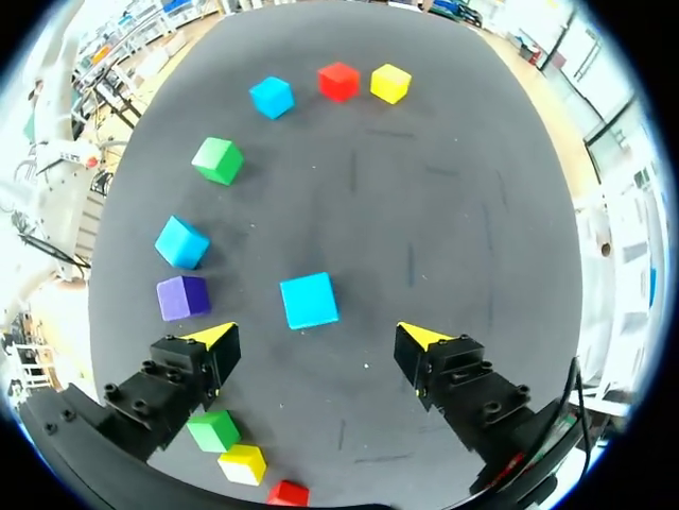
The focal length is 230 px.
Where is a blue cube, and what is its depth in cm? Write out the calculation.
Pixel: (308, 294)
Endpoints: (284, 306), (333, 296)
Span in the image = √((333 - 284)² + (306 - 296)²) = 50 px
Real span ≈ 3.0 cm
Depth = focal length · real span / span in the image = 230 · 3.0 / 50 = 13.8 cm
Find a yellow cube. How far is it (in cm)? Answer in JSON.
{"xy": [389, 82], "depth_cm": 17.3}
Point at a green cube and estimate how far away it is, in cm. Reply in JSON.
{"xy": [218, 159], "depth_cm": 15.5}
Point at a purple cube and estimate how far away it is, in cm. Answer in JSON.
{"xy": [183, 294], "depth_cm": 13.4}
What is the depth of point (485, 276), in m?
0.155
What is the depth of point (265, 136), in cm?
19.2
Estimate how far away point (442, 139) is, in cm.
18.3
